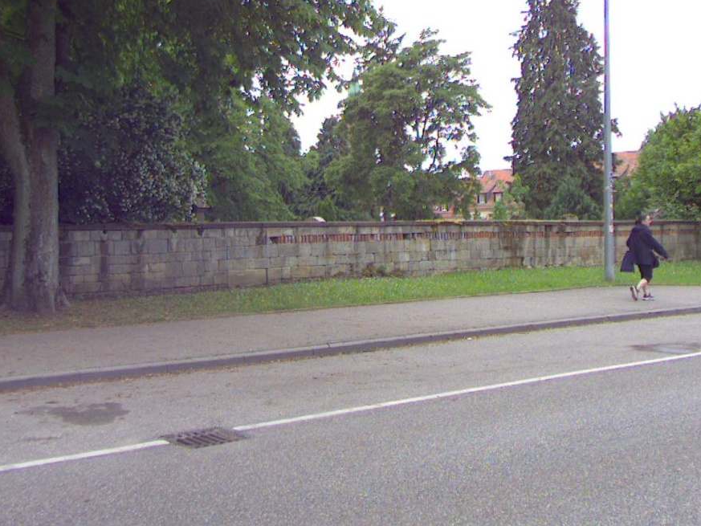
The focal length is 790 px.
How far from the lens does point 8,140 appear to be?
11.6 m

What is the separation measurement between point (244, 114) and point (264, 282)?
74.2 ft

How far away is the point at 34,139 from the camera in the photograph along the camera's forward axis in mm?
11804

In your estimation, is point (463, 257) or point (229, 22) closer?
point (229, 22)

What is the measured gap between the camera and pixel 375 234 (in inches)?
748

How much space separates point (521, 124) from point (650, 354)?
163 feet

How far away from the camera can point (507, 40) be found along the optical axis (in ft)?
194

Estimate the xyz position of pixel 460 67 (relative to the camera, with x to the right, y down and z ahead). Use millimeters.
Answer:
(7660, -13275, 56215)

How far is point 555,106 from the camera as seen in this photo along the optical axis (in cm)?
5589

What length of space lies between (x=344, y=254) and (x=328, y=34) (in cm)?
630

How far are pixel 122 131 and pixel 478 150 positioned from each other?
4937 cm

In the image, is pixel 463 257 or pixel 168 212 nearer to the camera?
pixel 168 212

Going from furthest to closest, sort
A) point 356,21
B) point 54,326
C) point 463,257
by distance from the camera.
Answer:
point 463,257, point 356,21, point 54,326

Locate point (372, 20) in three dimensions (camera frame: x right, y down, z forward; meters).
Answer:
(0.37, -4.02, 13.55)

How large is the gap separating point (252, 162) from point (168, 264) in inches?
874

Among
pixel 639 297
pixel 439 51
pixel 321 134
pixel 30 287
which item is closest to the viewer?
pixel 30 287

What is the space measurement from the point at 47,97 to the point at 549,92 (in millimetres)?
49390

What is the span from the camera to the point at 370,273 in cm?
1760

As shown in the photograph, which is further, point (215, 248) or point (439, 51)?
point (439, 51)

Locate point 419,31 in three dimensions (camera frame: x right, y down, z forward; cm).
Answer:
(482, -1562, 5548)

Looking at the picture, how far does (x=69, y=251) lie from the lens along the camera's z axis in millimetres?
14050

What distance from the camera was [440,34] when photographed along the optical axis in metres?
55.8

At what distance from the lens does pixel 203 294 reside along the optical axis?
13.9 m
